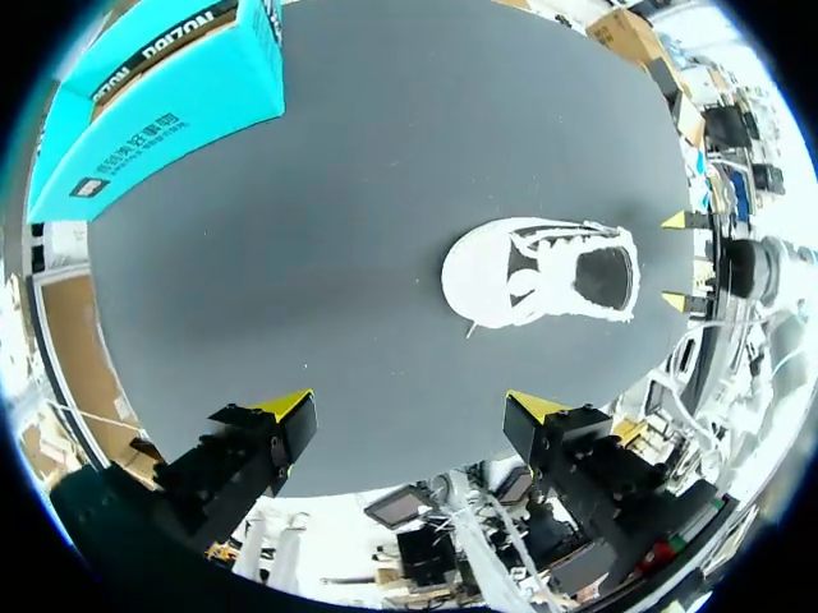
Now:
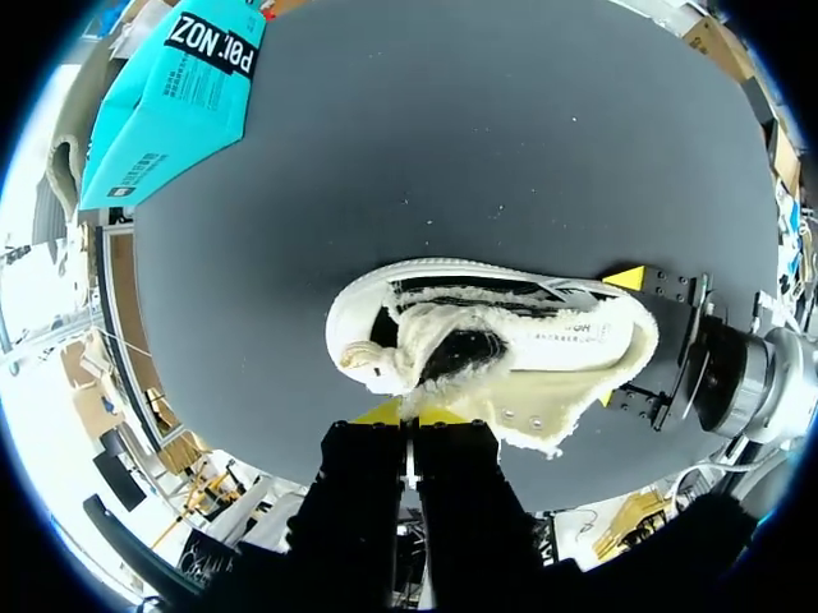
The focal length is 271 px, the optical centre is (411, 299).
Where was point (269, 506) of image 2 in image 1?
[272, 550]
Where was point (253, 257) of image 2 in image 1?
[320, 237]
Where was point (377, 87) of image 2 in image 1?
[436, 86]
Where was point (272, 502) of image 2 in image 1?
[274, 545]
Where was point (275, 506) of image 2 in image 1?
[278, 549]
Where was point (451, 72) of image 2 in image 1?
[489, 84]
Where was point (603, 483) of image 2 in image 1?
[616, 378]
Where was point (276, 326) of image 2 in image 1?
[357, 307]
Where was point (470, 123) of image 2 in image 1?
[509, 124]
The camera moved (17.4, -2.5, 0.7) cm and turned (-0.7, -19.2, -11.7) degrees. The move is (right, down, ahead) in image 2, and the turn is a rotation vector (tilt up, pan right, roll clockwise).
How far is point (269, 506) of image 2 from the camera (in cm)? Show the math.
Match in image 1: (272, 550)
Lens distortion: too large to triangulate
Depth ≈ 133.5 cm
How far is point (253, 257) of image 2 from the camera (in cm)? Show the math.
Match in image 1: (320, 237)
Lens distortion: too large to triangulate
Depth ≈ 24.4 cm
